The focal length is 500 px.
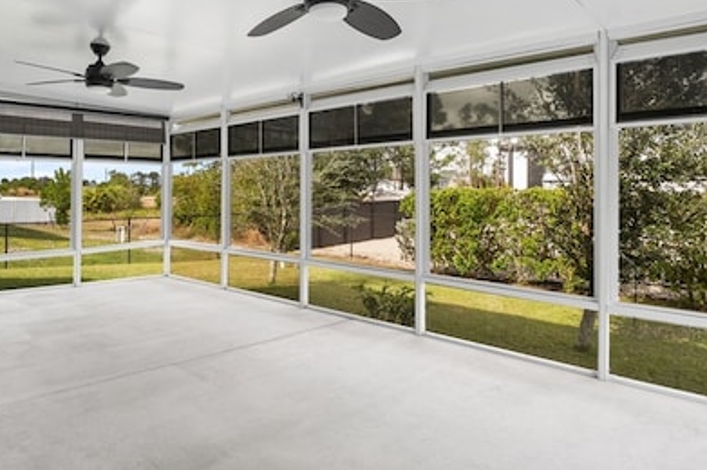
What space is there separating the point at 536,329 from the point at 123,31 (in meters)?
6.85

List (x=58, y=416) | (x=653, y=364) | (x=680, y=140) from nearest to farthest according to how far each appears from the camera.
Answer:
1. (x=58, y=416)
2. (x=680, y=140)
3. (x=653, y=364)

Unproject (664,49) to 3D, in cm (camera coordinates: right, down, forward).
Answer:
(231, -141, 385)

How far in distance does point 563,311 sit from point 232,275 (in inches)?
229

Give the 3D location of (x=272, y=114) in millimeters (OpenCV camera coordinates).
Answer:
(-1121, -1636, 6499)

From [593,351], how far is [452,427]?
471 centimetres

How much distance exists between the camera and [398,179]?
955cm

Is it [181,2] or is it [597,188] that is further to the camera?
[597,188]

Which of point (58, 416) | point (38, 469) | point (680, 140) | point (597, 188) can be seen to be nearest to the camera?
point (38, 469)

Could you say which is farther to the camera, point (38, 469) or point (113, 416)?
point (113, 416)

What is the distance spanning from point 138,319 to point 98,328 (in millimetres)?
473

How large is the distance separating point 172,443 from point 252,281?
7322mm

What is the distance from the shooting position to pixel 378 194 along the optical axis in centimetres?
980

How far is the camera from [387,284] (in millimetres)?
9156

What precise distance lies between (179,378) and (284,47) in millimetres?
3032

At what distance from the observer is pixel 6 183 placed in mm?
6821

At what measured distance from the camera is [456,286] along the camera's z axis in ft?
16.5

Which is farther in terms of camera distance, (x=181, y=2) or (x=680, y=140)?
(x=680, y=140)

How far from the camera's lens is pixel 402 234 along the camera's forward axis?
8774 millimetres

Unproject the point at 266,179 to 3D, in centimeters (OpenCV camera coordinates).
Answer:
(-175, -111, 961)

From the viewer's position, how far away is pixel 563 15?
3806mm

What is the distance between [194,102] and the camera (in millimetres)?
7221

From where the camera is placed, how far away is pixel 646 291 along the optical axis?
6.09m
